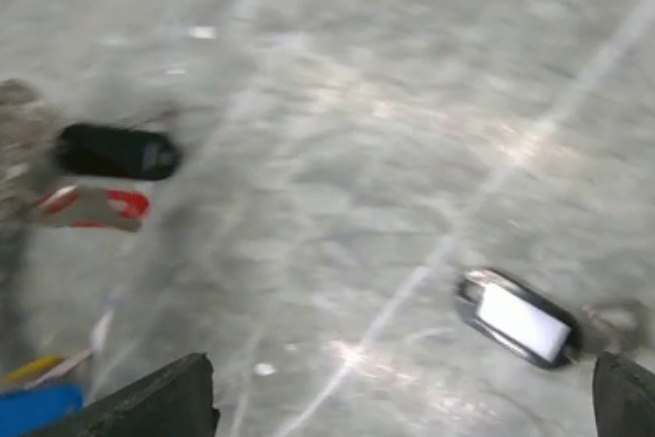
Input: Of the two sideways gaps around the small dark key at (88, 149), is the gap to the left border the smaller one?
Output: yes
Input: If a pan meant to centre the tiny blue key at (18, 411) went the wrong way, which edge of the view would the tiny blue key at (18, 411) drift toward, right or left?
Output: left
